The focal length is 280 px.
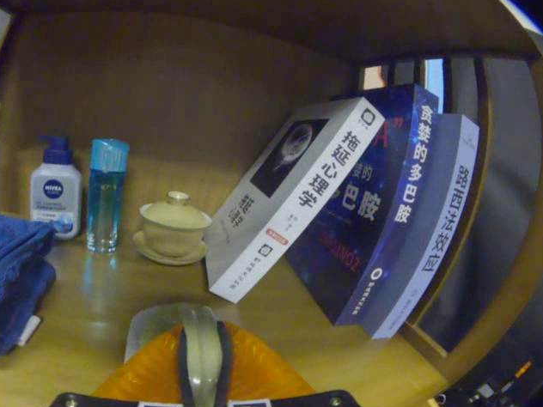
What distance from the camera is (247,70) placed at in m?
0.351

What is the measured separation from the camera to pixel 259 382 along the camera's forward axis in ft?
0.267

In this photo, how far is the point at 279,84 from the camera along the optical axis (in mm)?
375

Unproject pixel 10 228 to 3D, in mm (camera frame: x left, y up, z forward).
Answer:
(205, -20, 152)

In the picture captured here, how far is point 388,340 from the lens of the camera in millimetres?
242

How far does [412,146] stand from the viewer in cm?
22.0

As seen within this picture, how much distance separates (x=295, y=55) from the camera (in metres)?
0.370

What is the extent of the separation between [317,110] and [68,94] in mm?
312

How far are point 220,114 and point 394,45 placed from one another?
0.273 metres

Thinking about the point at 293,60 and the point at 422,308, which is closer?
the point at 422,308

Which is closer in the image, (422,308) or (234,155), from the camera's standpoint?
(422,308)

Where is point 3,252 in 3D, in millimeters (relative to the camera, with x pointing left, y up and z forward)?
(173, -35, 119)

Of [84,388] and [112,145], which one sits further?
[112,145]

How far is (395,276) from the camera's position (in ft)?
0.783

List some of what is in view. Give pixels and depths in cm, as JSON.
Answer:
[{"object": "leaning books", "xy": [335, 203], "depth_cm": 31.3}, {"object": "countertop", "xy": [79, 331], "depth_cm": 14.7}, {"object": "lidded cup", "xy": [173, 225], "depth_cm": 26.7}]

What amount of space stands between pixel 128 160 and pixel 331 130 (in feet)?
0.819

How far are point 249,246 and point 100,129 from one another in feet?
0.830

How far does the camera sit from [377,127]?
24.2cm
